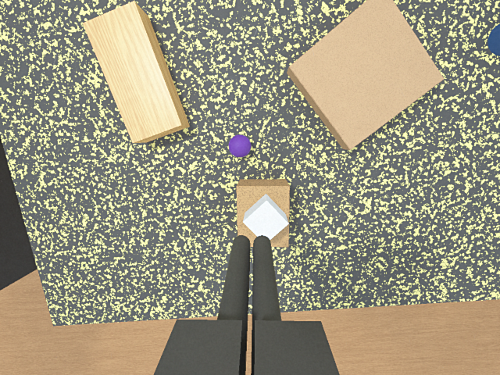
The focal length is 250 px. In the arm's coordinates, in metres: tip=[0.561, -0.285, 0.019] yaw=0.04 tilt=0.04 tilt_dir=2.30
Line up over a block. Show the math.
Block: pixel (264, 218)
Going straight down, the gripper lands at: (254, 215)
Offset right in the image: about 0.010 m
Offset up in the image: about -0.003 m
Image right, in the arm's axes = (cos(yaw), sin(yaw)) = (cos(0.04), sin(0.04)) = (0.999, 0.040)
Image up, in the arm's axes = (-sin(yaw), cos(yaw)) = (-0.040, 0.999)
Move = offset right * image right + offset up * image up = 0.010 * (0.999, 0.040) + (-0.003) * (-0.040, 0.999) = (0.010, -0.003) m
New position = tip + move = (0.561, -0.285) + (0.010, -0.003) = (0.571, -0.288) m
Length of the move = sqrt(0.010^2 + (-0.003)^2) = 0.010 m
Lined up already (within 0.02 m)? 0.010 < 0.02, so yes
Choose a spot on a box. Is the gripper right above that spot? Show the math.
Box: pixel (253, 195)
Going straight down, the gripper lands at: (254, 215)
Offset right in the image: about -0.002 m
Offset up in the image: about 0.011 m
Image right, in the arm's axes = (cos(yaw), sin(yaw)) = (cos(0.04), sin(0.04)) = (0.999, 0.040)
Image up, in the arm's axes = (-sin(yaw), cos(yaw)) = (-0.040, 0.999)
Move = offset right * image right + offset up * image up = -0.002 * (0.999, 0.040) + 0.011 * (-0.040, 0.999) = (-0.002, 0.011) m
New position = tip + move = (0.561, -0.285) + (-0.002, 0.011) = (0.559, -0.274) m
Length of the move = sqrt((-0.002)^2 + 0.011^2) = 0.011 m
Lined up (within 0.02 m)? 0.011 < 0.02, so yes
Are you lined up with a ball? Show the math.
Ball: pixel (239, 145)
Going straight down, the gripper lands at: (254, 215)
Offset right in the image: about -0.018 m
Offset up in the image: about 0.062 m
Image right, in the arm's axes = (cos(yaw), sin(yaw)) = (cos(0.04), sin(0.04)) = (0.999, 0.040)
Image up, in the arm's axes = (-sin(yaw), cos(yaw)) = (-0.040, 0.999)
Move = offset right * image right + offset up * image up = -0.018 * (0.999, 0.040) + 0.062 * (-0.040, 0.999) = (-0.020, 0.061) m
New position = tip + move = (0.561, -0.285) + (-0.020, 0.061) = (0.541, -0.224) m
Length of the move = sqrt((-0.020)^2 + 0.061^2) = 0.064 m
Lined up (within 0.02 m)? 0.064 >= 0.02, so no
